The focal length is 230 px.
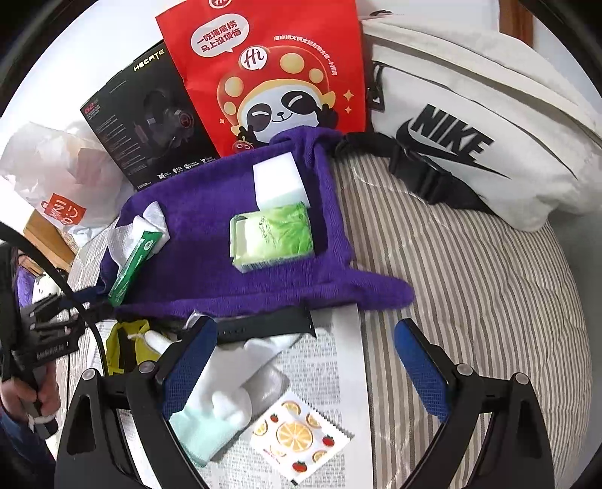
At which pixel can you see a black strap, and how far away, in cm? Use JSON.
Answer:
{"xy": [263, 325], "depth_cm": 17.4}

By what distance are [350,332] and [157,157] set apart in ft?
1.285

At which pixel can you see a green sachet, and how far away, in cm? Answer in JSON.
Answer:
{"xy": [134, 263], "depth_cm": 24.5}

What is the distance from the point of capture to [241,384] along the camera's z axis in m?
0.156

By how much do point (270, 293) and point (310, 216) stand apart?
103 mm

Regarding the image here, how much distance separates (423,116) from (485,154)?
7.8 centimetres

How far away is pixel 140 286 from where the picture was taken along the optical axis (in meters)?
0.239

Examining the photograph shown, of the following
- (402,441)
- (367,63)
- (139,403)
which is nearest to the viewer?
(139,403)

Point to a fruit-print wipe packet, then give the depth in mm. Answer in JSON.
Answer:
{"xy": [297, 436], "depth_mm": 137}

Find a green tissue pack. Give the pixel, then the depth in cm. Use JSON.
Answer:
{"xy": [273, 235], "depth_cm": 20.0}

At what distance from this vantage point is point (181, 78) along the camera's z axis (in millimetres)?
204

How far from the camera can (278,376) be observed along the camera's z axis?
0.165m

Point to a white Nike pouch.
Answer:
[489, 124]

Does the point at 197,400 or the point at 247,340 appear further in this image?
the point at 247,340

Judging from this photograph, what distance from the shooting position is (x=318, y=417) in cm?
14.4

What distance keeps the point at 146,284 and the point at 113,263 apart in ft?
0.264

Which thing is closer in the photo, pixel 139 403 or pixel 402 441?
pixel 139 403

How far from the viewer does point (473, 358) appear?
0.141 meters

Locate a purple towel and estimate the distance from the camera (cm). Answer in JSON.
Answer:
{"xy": [211, 259], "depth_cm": 23.7}

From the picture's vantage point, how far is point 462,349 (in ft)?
0.484

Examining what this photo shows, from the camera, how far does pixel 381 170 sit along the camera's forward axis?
0.876 ft

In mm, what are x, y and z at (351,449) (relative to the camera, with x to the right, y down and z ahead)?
(34, 144, 125)

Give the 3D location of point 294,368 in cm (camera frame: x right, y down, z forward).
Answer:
(-0.9, 8.9, 16.7)
